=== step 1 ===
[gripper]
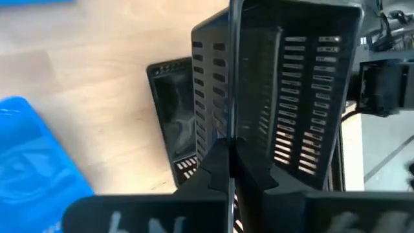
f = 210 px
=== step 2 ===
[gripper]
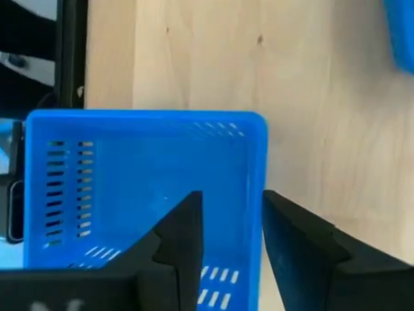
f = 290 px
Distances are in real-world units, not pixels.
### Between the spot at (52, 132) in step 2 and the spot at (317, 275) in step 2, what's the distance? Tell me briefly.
Approximately 187 millimeters.

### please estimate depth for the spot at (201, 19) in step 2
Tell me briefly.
Roughly 208 millimeters from the viewpoint.

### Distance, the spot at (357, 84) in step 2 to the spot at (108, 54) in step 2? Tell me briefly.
Looks like 184 millimeters.

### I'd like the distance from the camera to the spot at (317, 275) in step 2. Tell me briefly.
It's about 64 millimeters away.

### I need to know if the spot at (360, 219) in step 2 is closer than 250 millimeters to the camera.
Yes

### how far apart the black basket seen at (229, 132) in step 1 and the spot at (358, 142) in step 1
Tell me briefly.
Estimated: 623 millimeters.

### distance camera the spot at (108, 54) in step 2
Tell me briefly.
Maybe 230 millimeters.

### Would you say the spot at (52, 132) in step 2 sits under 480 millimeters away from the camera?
Yes

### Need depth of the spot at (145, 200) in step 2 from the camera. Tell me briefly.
Somewhere near 214 millimeters.

